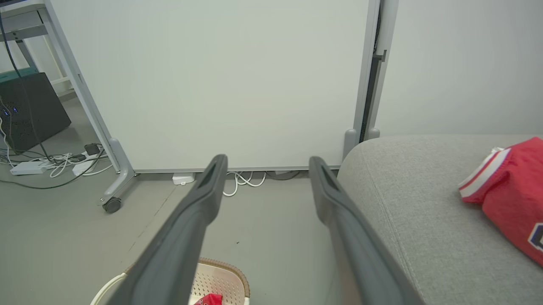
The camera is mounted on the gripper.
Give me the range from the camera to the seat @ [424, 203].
28.6 cm
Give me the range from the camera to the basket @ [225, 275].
44.4 cm
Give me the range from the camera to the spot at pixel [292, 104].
70.6 cm
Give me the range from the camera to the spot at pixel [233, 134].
78.5 cm
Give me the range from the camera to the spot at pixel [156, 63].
66.6 cm
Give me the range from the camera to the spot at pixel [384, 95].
66.6 cm
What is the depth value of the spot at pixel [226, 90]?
69.7 cm
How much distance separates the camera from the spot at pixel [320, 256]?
59.4 cm
